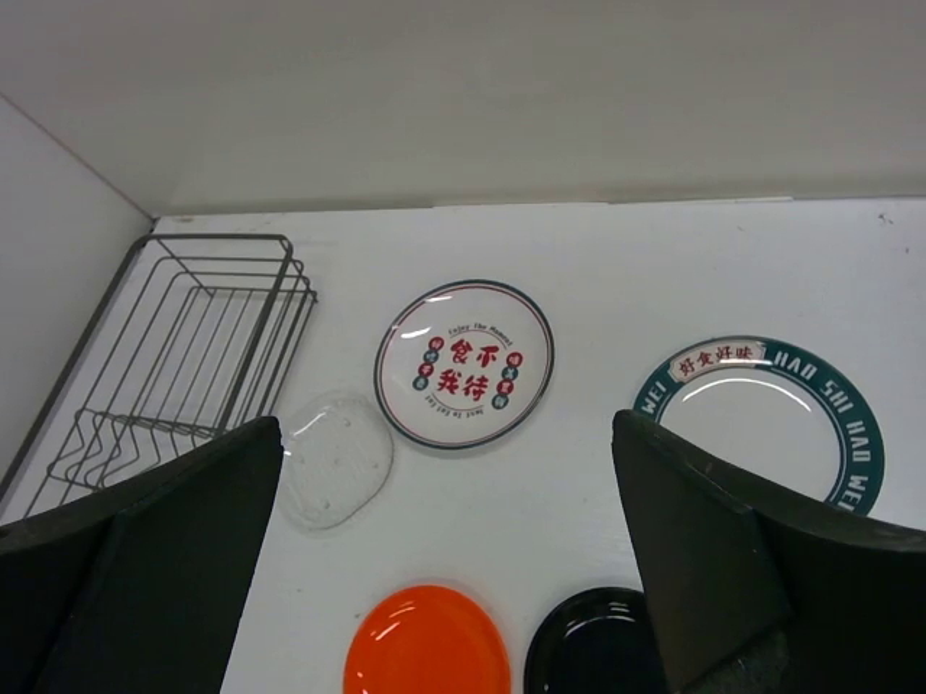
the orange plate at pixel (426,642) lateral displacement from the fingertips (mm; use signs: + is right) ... -30
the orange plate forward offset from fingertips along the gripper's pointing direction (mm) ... 45
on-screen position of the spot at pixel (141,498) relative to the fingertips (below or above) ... below
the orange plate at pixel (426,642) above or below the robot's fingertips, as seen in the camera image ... below
